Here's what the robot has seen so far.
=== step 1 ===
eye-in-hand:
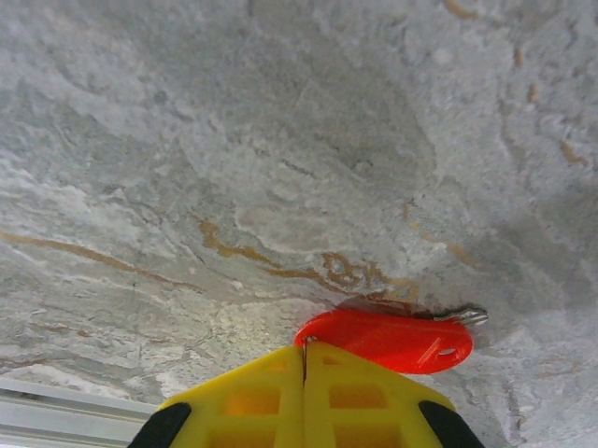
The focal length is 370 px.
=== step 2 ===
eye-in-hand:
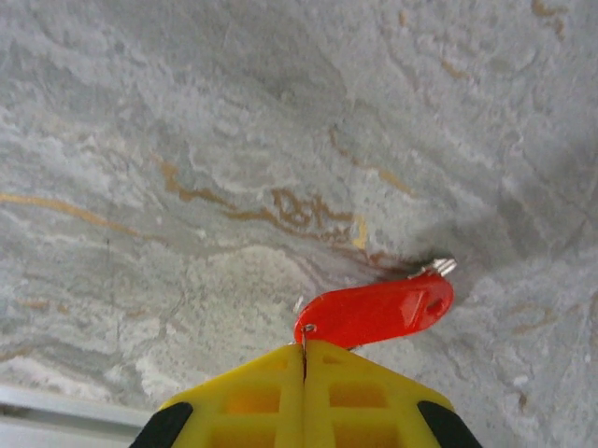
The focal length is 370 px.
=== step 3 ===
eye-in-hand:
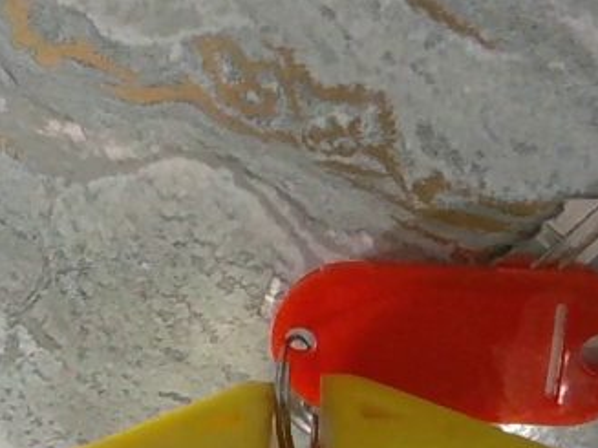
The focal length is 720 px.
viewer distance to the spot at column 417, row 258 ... 9.6 cm
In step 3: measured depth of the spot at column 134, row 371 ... 10.7 cm
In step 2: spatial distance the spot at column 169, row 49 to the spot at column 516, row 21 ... 7.3 cm
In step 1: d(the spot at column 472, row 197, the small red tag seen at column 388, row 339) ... 4.4 cm
